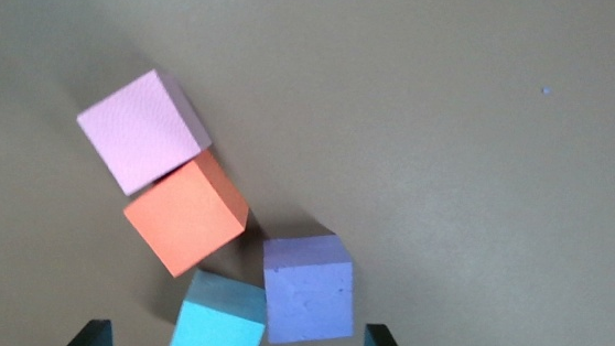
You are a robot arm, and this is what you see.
**Question:** need width of the orange block at (192,213)
Answer in centimeters. Leave out the unit.
**Answer:** 7.6

**Question:** I'd like the distance from the camera to the orange block at (192,213). Answer in centimeters. Leave out the unit.
**Answer:** 29.2

**Question:** Depth reading at the blue block at (216,338) (centimeters)? Leave out the unit.
**Answer:** 31.2

